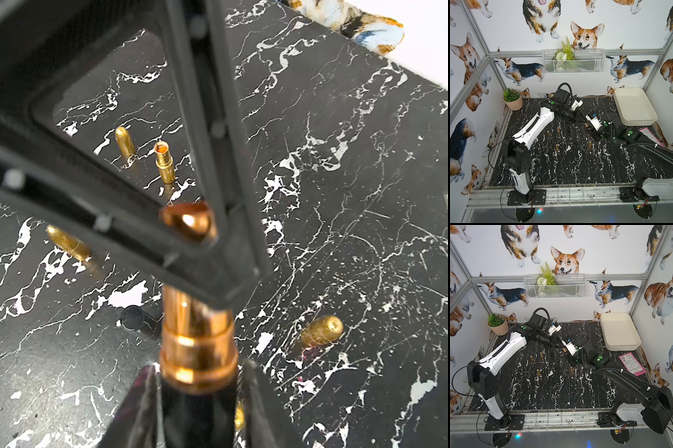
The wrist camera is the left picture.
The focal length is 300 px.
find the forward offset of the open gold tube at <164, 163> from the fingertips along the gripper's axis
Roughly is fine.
The approach-axis offset between the TCP and the open gold tube at <164, 163> is 27 centimetres.
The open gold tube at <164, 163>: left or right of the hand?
The open gold tube at <164, 163> lies to the gripper's left.
